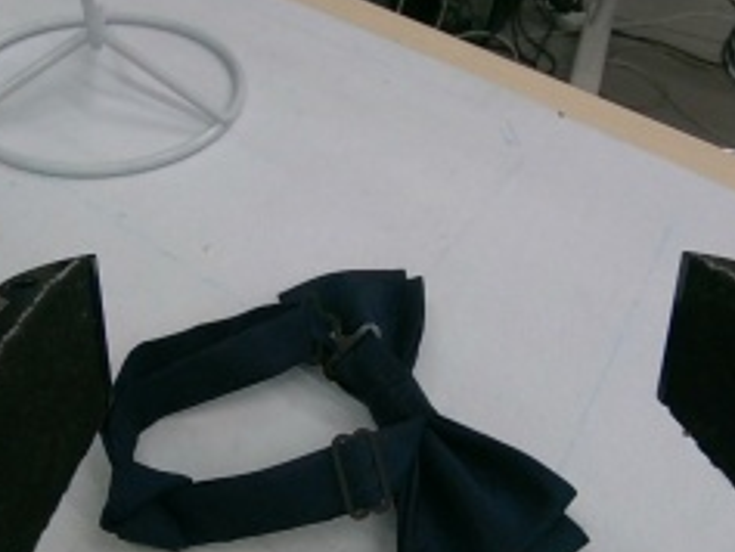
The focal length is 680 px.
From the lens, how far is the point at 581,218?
0.301 meters

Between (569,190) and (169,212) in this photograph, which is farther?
(569,190)

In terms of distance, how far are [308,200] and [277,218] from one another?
0.018 meters

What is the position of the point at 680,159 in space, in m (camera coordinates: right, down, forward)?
(0.161, -0.061, 0.361)

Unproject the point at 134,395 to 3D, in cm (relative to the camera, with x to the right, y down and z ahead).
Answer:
(-6.9, 3.6, 19.7)

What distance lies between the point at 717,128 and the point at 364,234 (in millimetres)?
1669

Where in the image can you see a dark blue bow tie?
[339,429]

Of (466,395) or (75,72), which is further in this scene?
(75,72)

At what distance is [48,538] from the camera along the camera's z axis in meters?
0.176

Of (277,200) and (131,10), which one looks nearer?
(277,200)

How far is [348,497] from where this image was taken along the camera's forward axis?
0.178 metres

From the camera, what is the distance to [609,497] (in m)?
0.212

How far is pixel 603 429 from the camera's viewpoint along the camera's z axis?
0.751 ft

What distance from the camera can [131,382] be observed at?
0.198 m

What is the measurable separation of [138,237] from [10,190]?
0.059 meters

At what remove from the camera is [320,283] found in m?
0.238

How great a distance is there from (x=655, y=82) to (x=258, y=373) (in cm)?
184.9

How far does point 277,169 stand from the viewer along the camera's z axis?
29.4cm
